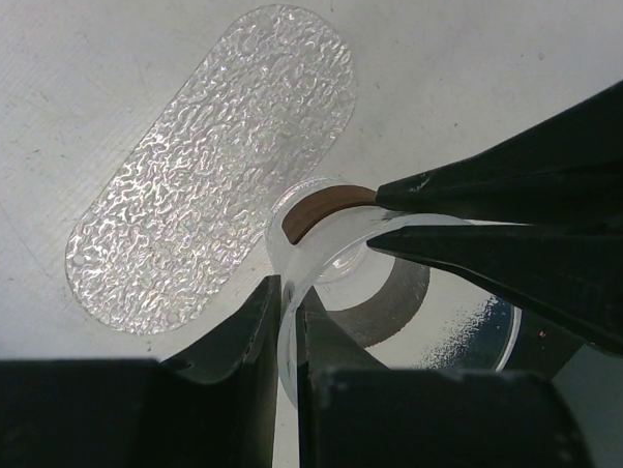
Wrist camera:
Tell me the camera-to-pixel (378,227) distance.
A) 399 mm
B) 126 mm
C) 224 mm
B)
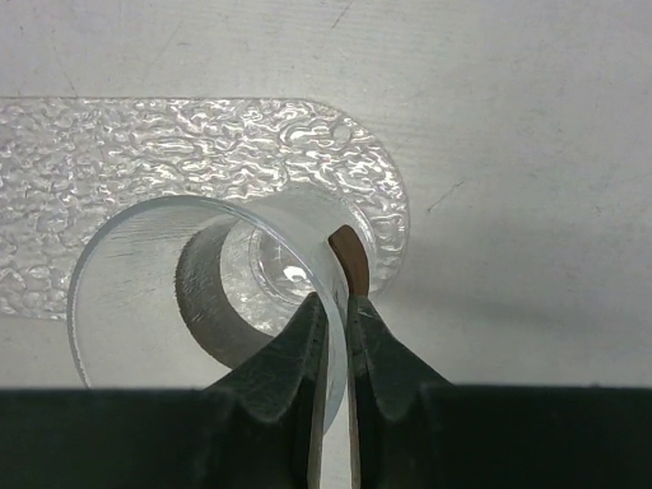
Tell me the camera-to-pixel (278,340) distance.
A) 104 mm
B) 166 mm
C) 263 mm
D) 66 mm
A)
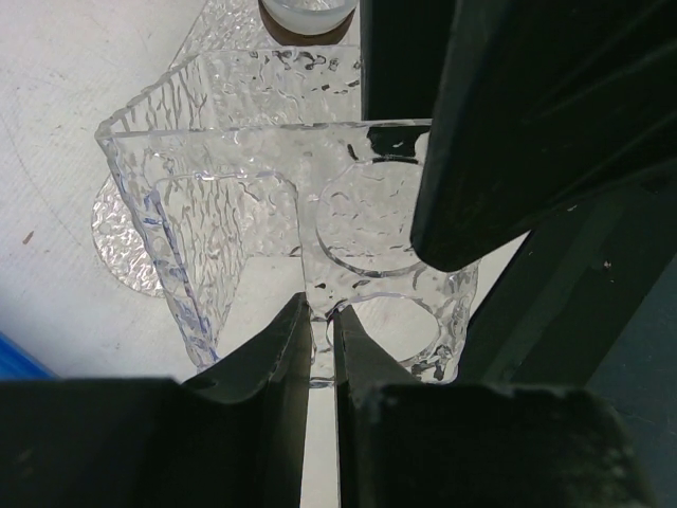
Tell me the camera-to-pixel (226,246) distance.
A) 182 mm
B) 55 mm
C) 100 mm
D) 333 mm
A)
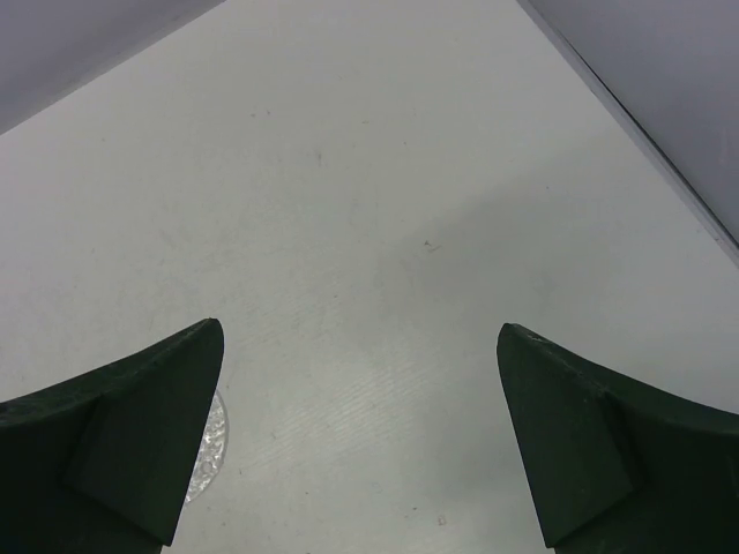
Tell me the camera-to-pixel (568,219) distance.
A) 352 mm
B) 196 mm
A)
